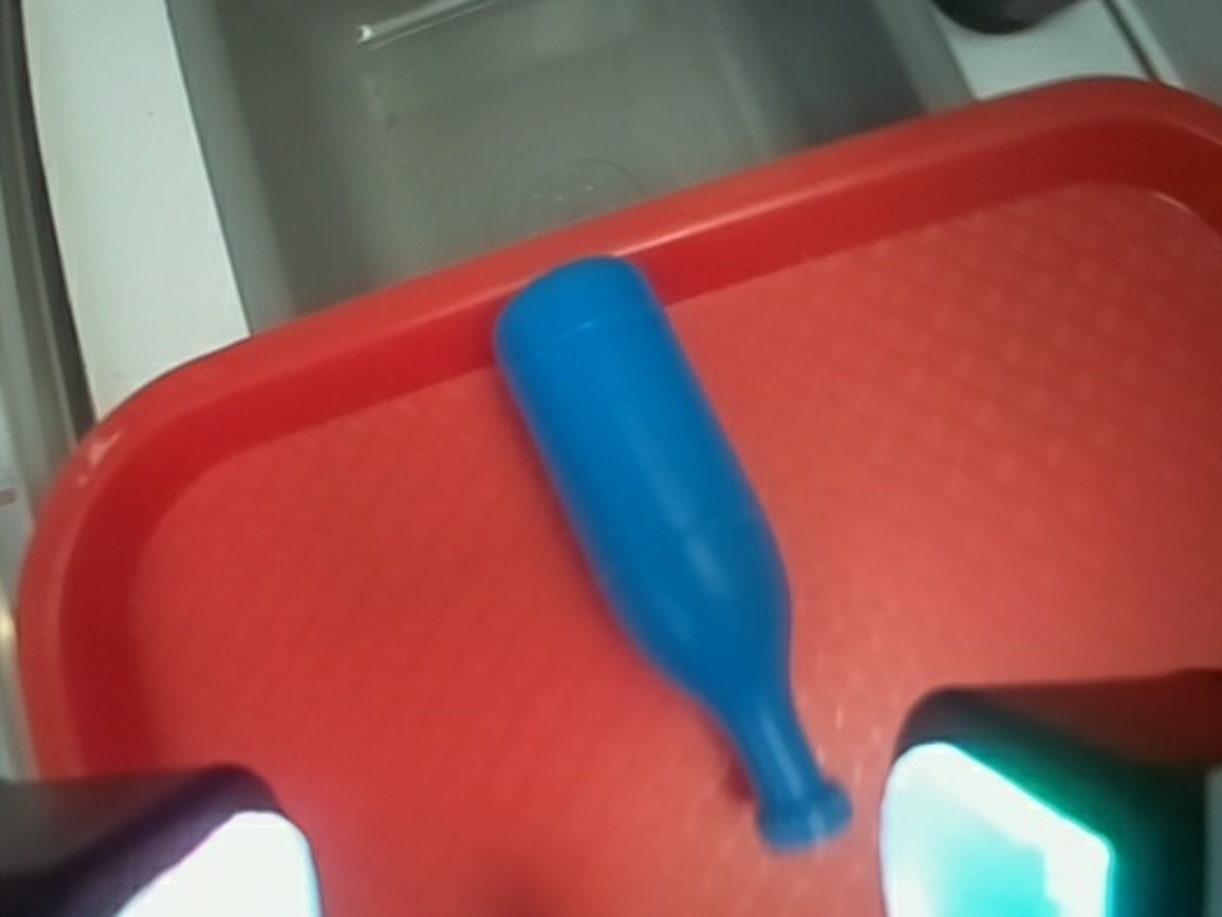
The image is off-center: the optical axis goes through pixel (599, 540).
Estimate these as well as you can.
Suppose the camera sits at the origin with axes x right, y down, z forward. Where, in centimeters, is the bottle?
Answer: [1.1, -0.4, 13.5]
